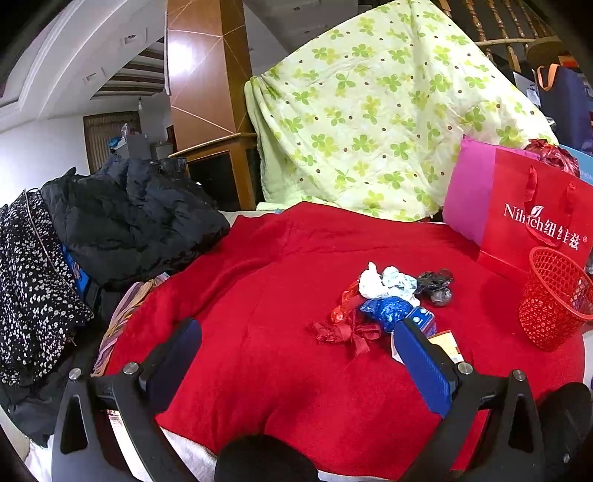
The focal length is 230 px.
As the crow flies, the spot at pixel (323, 169) to the pink cushion @ (467, 189) is 639 mm.
As the crow flies, the spot at pixel (154, 134) to the spot at pixel (349, 376) is 5050 mm.
As the crow flies, the spot at pixel (118, 180) to the spot at pixel (361, 138) is 1086 mm.
As the crow flies, the spot at pixel (271, 235) to the spot at pixel (278, 213) is 145 mm.
